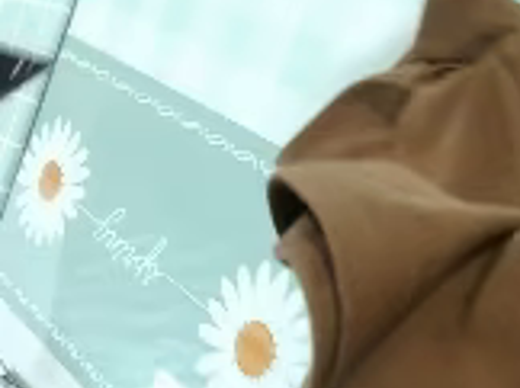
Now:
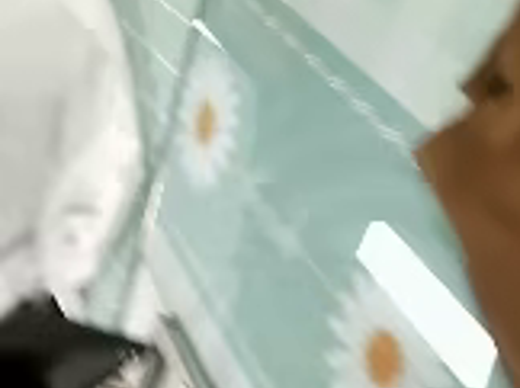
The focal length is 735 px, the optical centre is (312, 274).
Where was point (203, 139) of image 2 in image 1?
[48, 195]
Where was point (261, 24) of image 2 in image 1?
[114, 88]
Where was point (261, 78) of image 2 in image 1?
[114, 132]
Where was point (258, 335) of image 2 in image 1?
[112, 360]
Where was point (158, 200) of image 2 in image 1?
out of view
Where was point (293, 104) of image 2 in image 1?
[149, 146]
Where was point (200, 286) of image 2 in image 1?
[42, 336]
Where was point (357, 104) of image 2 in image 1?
[213, 134]
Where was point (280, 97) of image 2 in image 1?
[135, 144]
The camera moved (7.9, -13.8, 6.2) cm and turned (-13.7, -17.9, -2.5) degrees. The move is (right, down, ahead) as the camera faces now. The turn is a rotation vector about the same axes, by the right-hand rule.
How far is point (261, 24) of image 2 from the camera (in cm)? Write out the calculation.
Same point in image 1: (114, 88)
Lens distortion: small
Without the rotation = (114, 88) rotated by (13.7, 17.9, 2.5) degrees = (355, -110)
Shift in y = -110 - 24 = -134 px
Pixels from centre = -110 - 274 = -384 px
Depth = (focal length * move down - pixels from centre * move ahead) / shift = (735 * (-13.8) - (-384) * 6.2) / (-134) = (-10143 - (-2380.8)) / (-134) = -7762.2 / (-134) = 57.9 cm
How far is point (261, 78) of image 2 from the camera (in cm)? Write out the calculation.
Same point in image 1: (114, 132)
Lens distortion: small
Without the rotation = (114, 132) rotated by (13.7, 17.9, 2.5) degrees = (354, -60)
Shift in y = -60 - 78 = -138 px
Pixels from centre = -60 - 274 = -334 px
Depth = (focal length * move down - pixels from centre * move ahead) / shift = (735 * (-13.8) - (-334) * 6.2) / (-138) = (-10143 - (-2070.8)) / (-138) = -8072.2 / (-138) = 58.5 cm
